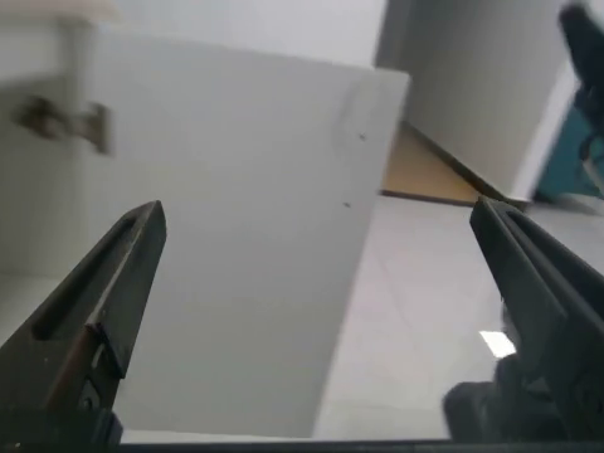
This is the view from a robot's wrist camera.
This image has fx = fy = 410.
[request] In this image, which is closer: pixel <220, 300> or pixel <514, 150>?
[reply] pixel <220, 300>
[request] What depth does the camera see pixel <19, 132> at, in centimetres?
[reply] 49.1 cm
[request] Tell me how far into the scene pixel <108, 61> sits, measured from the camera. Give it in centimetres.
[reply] 48.7 cm
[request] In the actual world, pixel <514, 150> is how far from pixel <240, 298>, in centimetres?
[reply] 192.3 cm
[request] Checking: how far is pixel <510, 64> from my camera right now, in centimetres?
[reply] 218.5 cm
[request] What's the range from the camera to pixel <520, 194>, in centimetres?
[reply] 211.2 cm
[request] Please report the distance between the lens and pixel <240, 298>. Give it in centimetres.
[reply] 66.6 cm
